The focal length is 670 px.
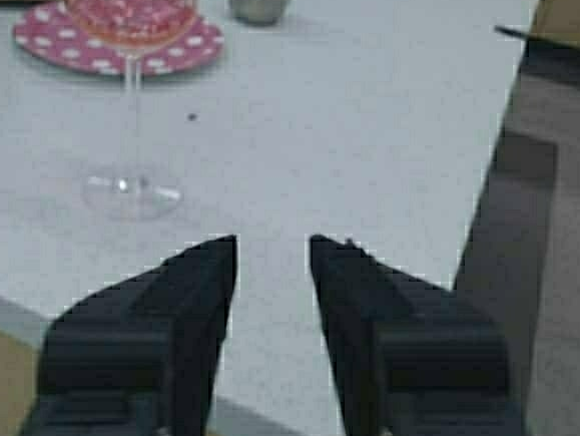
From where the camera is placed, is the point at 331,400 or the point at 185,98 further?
the point at 185,98

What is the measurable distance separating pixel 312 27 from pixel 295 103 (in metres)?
0.213

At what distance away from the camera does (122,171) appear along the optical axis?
1.571 ft

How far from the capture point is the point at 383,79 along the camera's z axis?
2.260 ft

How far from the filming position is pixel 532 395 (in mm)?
1429

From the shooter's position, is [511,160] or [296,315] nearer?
[296,315]

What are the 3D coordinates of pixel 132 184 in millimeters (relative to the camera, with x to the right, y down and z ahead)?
(-112, -24, 474)

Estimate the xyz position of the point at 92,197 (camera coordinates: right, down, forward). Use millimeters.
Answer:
(-136, -14, 458)

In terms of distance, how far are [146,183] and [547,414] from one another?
1.198 m

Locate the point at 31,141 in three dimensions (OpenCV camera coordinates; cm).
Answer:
(-19.9, -5.9, 50.9)

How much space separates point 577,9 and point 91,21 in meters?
2.936

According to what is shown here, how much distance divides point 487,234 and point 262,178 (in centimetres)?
150.4

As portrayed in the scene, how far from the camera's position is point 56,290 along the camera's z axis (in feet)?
1.265

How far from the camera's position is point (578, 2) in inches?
112.85

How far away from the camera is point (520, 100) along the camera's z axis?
2.639 m

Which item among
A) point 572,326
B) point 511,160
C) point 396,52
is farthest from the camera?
point 511,160

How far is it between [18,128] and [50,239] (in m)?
0.146

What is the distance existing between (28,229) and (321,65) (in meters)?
0.376

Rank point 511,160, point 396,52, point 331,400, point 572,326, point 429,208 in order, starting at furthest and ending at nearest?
point 511,160
point 572,326
point 396,52
point 429,208
point 331,400

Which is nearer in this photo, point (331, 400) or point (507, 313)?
point (331, 400)

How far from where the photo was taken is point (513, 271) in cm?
176.9

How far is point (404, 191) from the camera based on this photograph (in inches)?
20.24

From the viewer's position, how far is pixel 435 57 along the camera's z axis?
761mm
